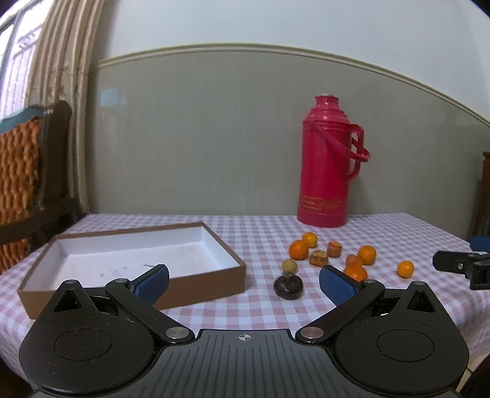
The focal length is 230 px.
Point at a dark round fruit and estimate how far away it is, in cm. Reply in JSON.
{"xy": [288, 286], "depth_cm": 29.7}
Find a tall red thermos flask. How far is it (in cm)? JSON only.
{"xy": [327, 174], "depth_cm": 57.4}
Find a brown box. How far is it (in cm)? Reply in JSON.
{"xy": [199, 249], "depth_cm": 45.7}
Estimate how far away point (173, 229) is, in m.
0.458
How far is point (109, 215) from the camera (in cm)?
65.8
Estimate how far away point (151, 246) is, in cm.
44.1
